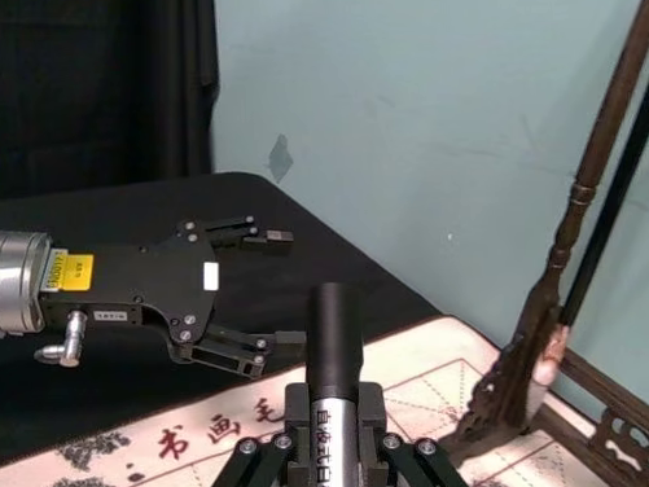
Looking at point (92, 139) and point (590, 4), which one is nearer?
point (590, 4)

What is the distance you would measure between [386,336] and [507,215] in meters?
0.151

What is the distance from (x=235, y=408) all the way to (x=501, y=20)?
372 mm

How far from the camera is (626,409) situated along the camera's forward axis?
27.9cm

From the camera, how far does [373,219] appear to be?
0.590 meters

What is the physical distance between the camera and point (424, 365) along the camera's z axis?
1.451ft

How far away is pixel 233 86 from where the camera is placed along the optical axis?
0.817 m

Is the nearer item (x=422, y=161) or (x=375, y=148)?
(x=422, y=161)

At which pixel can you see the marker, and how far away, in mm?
(334, 339), 166 mm

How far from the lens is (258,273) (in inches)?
21.59

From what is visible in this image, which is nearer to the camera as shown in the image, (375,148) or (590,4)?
(590,4)

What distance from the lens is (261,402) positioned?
0.390m

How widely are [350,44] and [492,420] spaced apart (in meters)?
0.412

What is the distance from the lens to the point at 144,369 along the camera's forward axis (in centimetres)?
40.5

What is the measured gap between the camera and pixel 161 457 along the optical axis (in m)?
0.337

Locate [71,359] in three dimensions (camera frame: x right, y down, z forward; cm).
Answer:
(-13.0, 6.0, 25.8)

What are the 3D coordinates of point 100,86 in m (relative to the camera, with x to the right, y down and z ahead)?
(-0.360, -0.253, 0.801)

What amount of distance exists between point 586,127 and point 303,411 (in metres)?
0.325
